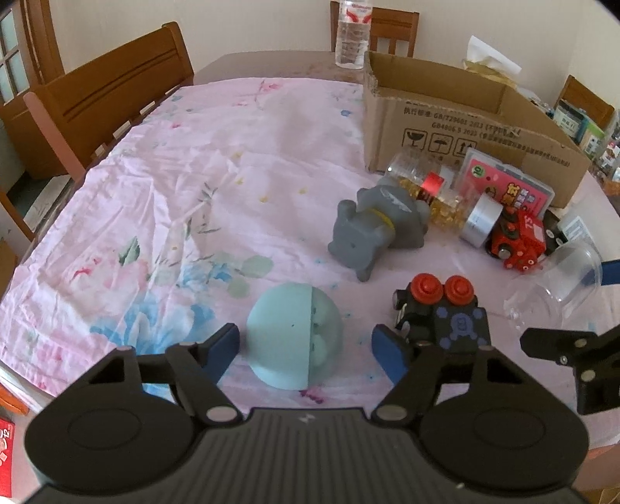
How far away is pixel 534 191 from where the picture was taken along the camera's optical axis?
18.0 cm

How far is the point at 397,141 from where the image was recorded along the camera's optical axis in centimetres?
22.1

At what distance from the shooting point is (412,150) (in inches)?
8.90

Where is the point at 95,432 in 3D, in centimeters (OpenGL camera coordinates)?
(-4.7, -3.8, -4.2)

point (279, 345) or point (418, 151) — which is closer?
point (279, 345)

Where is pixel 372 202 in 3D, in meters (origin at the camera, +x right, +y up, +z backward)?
(0.042, 0.038, -0.181)

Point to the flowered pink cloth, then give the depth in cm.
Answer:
[163,202], 22.2 cm

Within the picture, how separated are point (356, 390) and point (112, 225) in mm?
231

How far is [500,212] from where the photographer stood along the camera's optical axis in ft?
0.562

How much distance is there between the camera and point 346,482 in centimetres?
4.0

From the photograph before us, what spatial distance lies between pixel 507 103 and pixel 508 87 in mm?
29

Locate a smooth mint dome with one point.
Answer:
(295, 335)

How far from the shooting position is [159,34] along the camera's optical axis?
1.315 feet

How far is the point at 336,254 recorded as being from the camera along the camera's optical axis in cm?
18.8

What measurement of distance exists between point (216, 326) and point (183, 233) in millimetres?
81

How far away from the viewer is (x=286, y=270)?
187mm

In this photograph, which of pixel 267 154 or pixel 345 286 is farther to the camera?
pixel 267 154

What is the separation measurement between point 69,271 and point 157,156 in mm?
157

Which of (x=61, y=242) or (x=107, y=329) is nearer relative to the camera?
(x=107, y=329)
